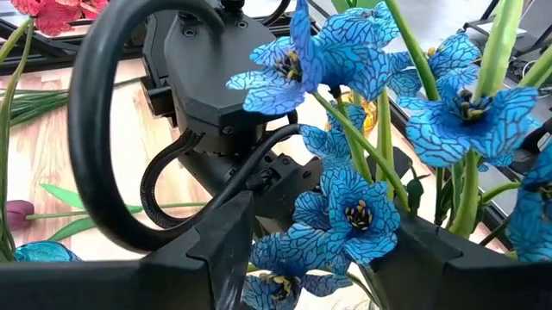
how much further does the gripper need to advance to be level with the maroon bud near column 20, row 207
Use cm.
16.9
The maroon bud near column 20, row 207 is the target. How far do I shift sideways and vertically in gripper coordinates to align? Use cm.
left: 29.8 / down: 10.4
